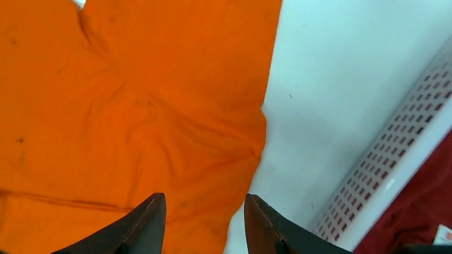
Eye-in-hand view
Select the object farther from the gripper's fingertips: the small white tag at (444, 233) or the white lattice basket at (420, 123). The small white tag.
gripper close to the orange cloth at (103, 105): should it move right or left to back off? Right.
Hey, in this wrist-cam shot, is the orange cloth at (103, 105) down or up from the small white tag at (444, 233)? Up.
Would the fingertips stop short of the orange cloth at (103, 105) with the gripper advancing 10cm? Yes.
